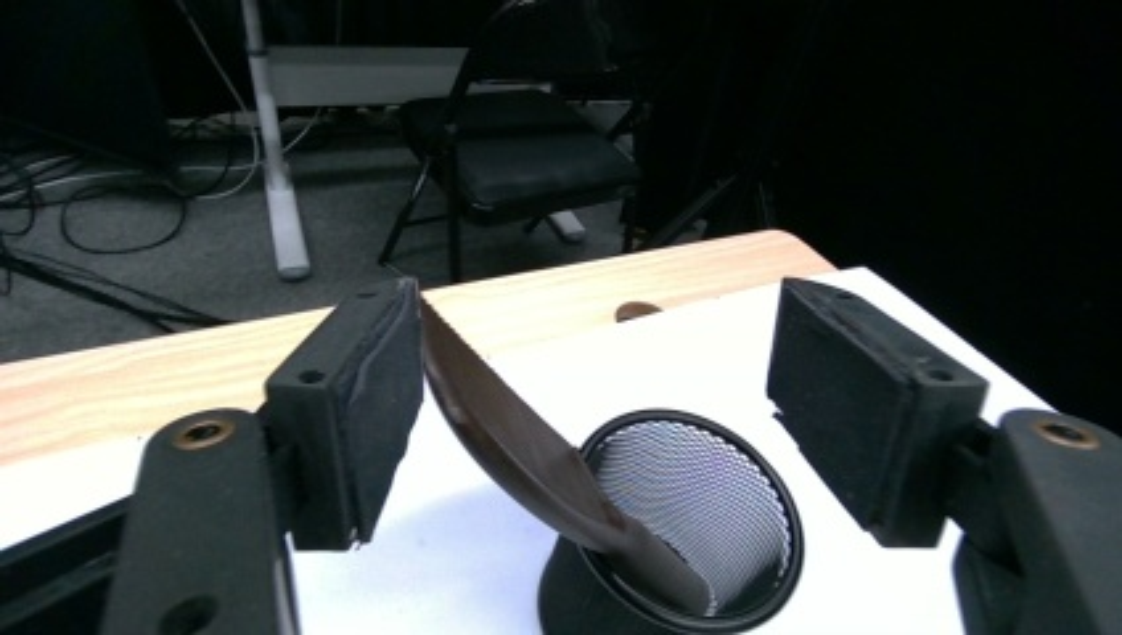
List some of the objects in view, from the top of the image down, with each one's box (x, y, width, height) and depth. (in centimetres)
white paper sheet: [0, 270, 1045, 365], 28.6 cm
black mesh cup: [537, 410, 265, 225], 25.9 cm

